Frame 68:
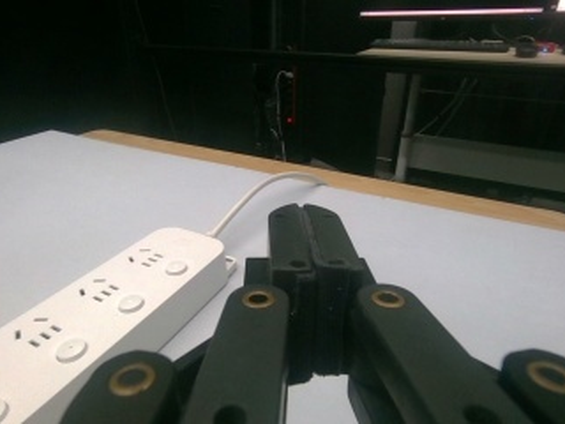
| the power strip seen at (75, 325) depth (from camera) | 213 millimeters |
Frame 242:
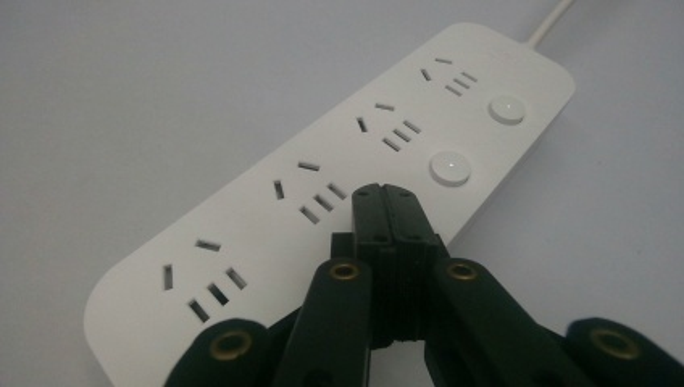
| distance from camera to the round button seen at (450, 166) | 126 millimeters |
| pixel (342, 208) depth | 117 millimeters |
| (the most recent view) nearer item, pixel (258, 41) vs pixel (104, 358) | pixel (104, 358) |
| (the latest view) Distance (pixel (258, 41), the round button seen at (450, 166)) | 150 millimeters |
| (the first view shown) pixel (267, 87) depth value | 2031 millimeters |
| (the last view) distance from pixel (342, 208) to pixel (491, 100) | 81 millimeters |
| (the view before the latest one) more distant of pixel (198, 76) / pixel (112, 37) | pixel (198, 76) |
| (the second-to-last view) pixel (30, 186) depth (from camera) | 458 millimeters |
